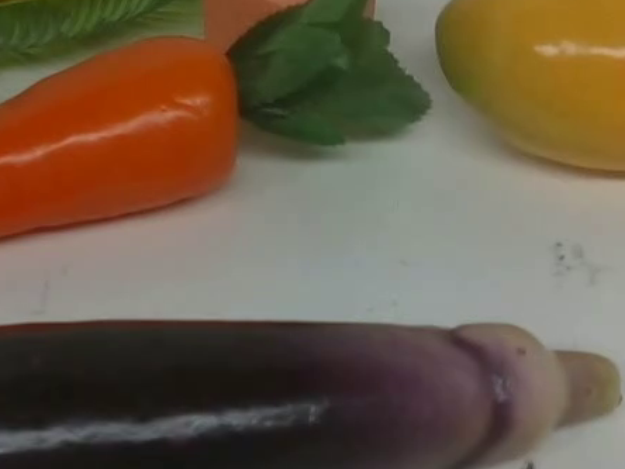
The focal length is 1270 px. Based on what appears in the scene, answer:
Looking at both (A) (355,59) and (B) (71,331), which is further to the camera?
(A) (355,59)

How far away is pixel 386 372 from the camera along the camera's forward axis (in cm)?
24.8

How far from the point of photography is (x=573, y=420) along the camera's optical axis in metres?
0.28

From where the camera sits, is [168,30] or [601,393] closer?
[601,393]

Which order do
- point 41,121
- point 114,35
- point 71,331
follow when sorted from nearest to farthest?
1. point 71,331
2. point 41,121
3. point 114,35

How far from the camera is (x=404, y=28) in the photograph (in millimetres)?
398

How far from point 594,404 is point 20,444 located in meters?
0.12

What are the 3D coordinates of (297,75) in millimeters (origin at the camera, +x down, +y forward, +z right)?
(-40, 322, -4)

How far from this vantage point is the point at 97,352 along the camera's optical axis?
0.24 m

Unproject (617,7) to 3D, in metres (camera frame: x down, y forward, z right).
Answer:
(-0.054, 0.318, 0.072)

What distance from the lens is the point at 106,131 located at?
304 millimetres

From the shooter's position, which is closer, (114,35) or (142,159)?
(142,159)

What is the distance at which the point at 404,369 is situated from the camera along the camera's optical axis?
9.82 inches

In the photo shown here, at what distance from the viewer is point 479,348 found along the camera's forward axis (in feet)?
0.85

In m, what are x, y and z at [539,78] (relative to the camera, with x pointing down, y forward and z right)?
(-0.038, 0.319, 0.054)

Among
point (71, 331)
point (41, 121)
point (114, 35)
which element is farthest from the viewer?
point (114, 35)

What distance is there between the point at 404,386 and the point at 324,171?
108 mm

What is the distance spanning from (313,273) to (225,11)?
0.272 ft

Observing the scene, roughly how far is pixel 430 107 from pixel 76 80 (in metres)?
0.10

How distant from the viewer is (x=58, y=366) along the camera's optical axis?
24.0 cm

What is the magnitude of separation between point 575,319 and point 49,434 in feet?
0.44

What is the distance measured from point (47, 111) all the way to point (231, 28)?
0.07 meters

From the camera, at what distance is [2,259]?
1.035 feet
